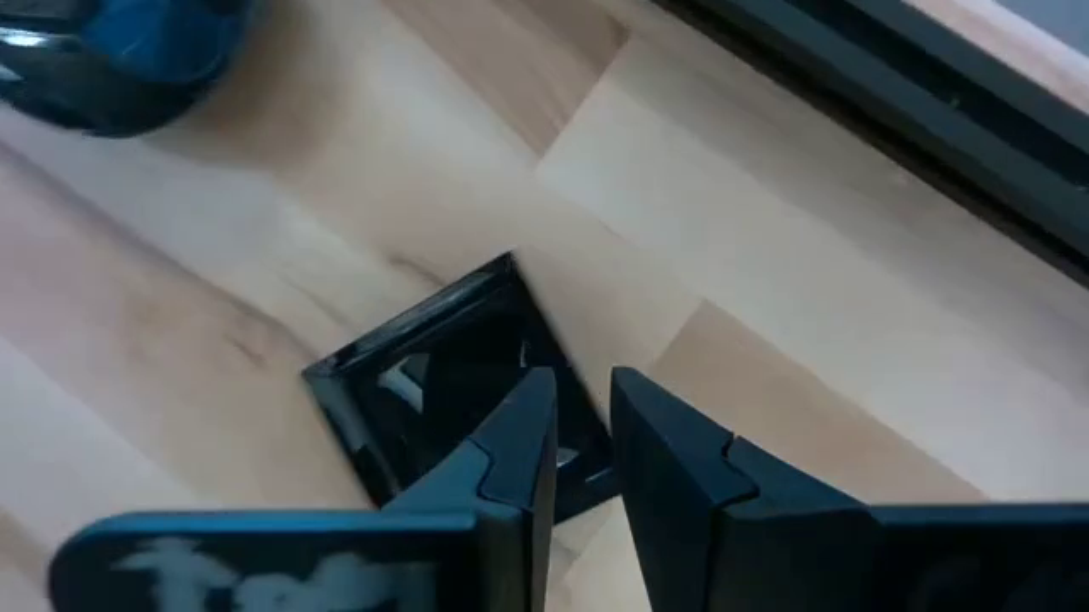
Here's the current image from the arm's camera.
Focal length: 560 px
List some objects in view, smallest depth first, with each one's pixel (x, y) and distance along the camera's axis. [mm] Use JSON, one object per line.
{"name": "black metal rail", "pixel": [960, 118], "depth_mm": 122}
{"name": "dark blue glossy object", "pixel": [113, 68], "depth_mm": 127}
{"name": "black square tray", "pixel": [399, 398], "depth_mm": 148}

